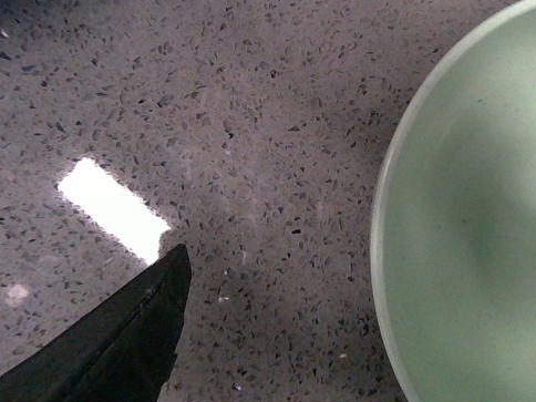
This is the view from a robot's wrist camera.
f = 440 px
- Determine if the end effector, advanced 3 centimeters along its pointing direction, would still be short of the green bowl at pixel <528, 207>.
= Yes
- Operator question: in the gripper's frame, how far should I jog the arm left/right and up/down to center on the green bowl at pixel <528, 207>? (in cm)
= right 6.1, down 2.2
